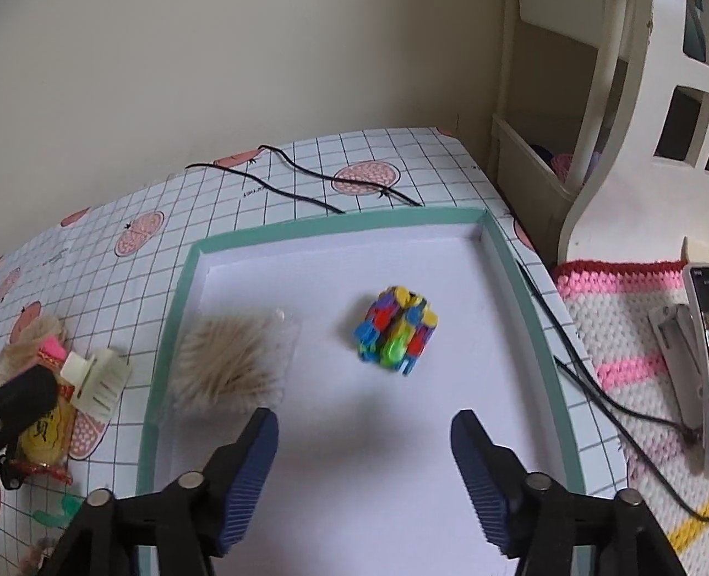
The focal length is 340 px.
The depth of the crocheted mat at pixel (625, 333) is 0.206 meters.
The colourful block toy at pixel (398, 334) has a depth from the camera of 0.172 meters.
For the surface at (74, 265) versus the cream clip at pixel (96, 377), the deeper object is the surface at (74, 265).
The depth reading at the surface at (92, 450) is 0.173 meters.
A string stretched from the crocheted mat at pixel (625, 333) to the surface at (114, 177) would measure 0.660 meters.
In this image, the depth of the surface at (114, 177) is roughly 0.413 meters.
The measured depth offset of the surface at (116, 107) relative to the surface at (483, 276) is 0.103 meters.
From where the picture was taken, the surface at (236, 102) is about 0.383 meters away.
